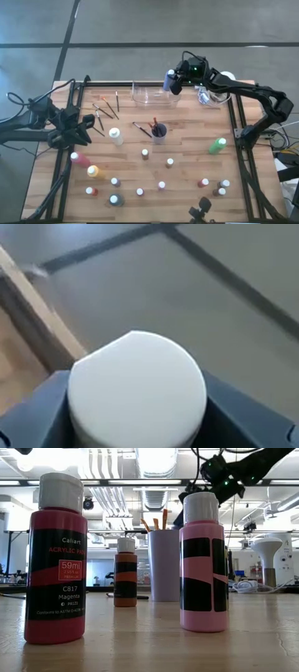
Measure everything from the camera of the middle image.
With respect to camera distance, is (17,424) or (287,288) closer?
(17,424)

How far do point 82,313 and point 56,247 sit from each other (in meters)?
0.389

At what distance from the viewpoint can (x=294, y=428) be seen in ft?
0.257

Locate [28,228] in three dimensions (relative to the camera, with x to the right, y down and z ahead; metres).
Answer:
(-0.530, -0.467, 1.862)

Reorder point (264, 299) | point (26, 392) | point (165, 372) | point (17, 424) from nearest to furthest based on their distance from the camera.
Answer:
point (17, 424) → point (165, 372) → point (26, 392) → point (264, 299)

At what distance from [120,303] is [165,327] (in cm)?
19.0

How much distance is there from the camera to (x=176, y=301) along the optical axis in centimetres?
168.4

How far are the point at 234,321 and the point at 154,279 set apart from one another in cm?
34.4

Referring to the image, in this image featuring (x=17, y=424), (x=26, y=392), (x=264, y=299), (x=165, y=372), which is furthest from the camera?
(x=264, y=299)

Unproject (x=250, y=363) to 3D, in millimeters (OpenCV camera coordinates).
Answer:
(331, 91, 1539)

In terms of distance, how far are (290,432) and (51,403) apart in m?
0.042

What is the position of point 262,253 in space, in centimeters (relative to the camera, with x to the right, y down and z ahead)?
(47.8, -35.6, 195.4)

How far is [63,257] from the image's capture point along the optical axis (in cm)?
176.8

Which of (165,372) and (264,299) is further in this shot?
(264,299)

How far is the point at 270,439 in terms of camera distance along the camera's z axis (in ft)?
0.243

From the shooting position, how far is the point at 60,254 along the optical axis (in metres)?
1.779

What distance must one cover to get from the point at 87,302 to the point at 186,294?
0.380 metres

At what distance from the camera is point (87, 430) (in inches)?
3.31

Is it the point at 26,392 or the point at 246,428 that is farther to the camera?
the point at 26,392

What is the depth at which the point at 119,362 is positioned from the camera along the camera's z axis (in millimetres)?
94

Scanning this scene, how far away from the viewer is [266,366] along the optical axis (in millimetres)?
1541

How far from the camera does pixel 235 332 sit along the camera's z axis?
1.619m

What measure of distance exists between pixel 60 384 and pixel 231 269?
5.940 ft
